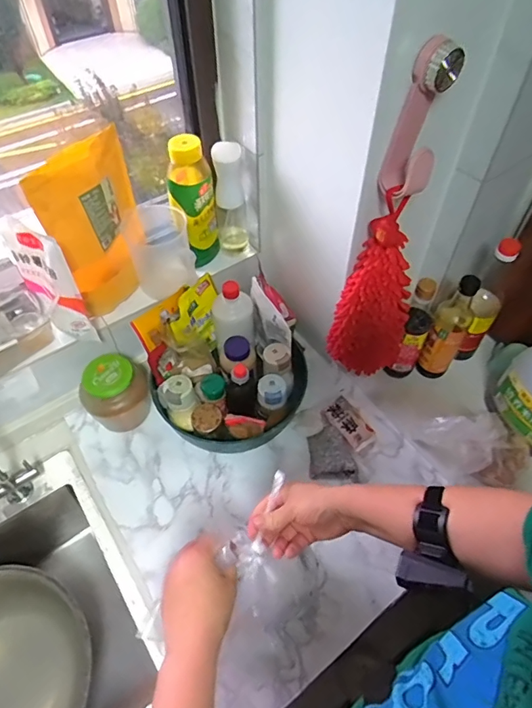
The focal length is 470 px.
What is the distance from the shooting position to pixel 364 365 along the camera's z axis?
0.858 meters

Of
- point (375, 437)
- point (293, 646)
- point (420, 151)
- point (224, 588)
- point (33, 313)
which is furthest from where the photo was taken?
point (375, 437)

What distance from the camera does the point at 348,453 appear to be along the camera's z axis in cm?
82.7

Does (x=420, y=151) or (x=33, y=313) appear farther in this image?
(x=33, y=313)

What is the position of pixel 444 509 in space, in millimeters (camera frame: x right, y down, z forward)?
(187, 163, 499)

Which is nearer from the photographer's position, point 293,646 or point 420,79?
point 420,79

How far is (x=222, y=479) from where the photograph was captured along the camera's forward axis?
809 mm

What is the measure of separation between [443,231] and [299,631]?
693 mm

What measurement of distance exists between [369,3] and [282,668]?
81.9 cm

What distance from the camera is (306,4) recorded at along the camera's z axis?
1.788 feet

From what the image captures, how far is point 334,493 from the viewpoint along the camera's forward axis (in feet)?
1.880

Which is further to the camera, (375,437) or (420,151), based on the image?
(375,437)

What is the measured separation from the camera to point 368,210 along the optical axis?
0.680 m

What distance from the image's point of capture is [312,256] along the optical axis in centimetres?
84.0

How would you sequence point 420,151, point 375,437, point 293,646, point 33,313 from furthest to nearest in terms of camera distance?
point 375,437 > point 33,313 > point 293,646 > point 420,151

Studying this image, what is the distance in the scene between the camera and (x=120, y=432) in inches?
34.11

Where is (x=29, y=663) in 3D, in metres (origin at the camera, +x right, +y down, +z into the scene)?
(-0.393, 0.513, 0.792)

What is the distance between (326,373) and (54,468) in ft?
2.000

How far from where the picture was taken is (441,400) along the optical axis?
36.61 inches

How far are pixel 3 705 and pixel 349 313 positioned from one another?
83.5cm

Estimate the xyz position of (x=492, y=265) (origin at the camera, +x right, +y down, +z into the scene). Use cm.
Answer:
(44.5, -17.5, 91.2)

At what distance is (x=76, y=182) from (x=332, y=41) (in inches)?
15.21

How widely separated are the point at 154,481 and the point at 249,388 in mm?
227
